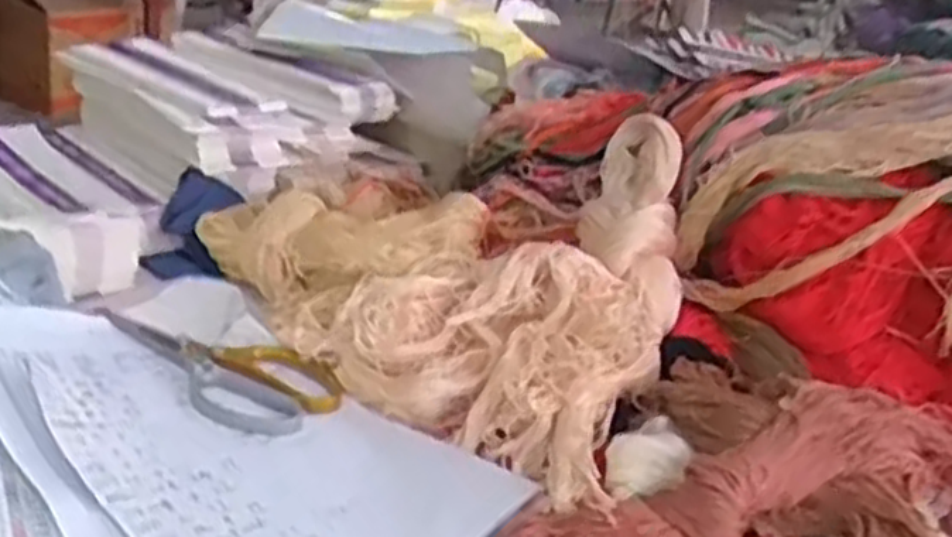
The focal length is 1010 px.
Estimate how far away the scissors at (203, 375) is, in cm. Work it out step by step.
Opposite edges: (93, 310), (340, 404)
True span across the line of sight ≈ 19.7 cm
Apparent span = sqrt((340 - 93)^2 + (404 - 310)^2) = 264 px
Depth = focal length * true span / apparent span = 1010 * 19.7 / 264 = 75.4 cm
